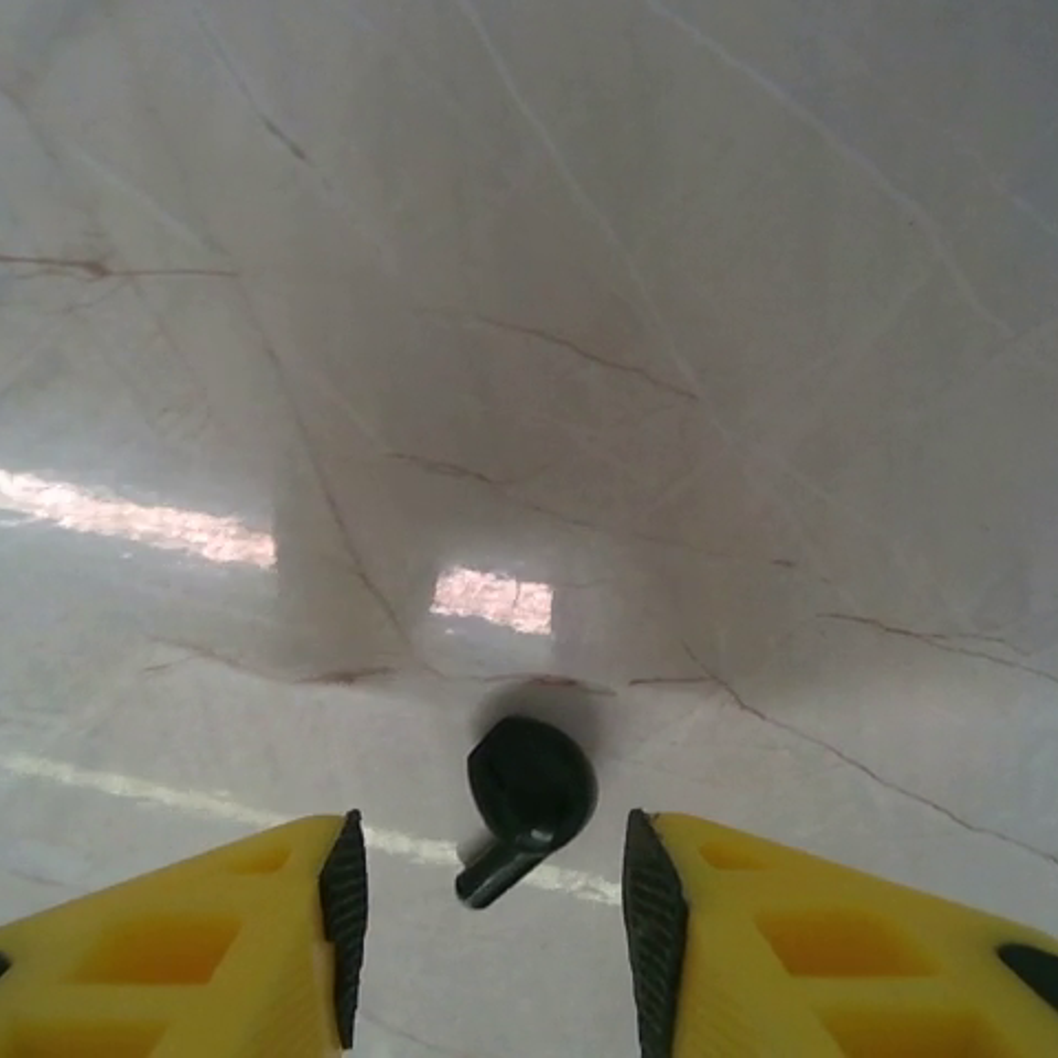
The distance from the black earbud located at (525,799) to the table located at (776,331) is 2.4 in.
In camera coordinates, the black earbud located at (525,799) has a depth of 4.1 in.
The black earbud located at (525,799) measures 0.5 in across.
The camera sees the table located at (776,331) at a depth of 3.4 in.
